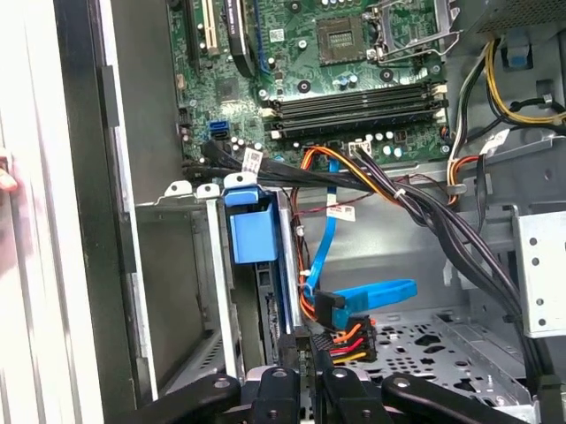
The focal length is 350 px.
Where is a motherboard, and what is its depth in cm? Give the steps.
Pixel: (279, 77)
Endpoints: (175, 83), (443, 83)
Apparent span = 443 − 175 = 268 px
Real span ≈ 24.3 cm
Distance = focal length × real span / apparent span = 350 × 24.3 / 268 = 31.7 cm
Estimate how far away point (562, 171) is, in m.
0.184
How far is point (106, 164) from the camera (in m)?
0.175
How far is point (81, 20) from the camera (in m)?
0.175
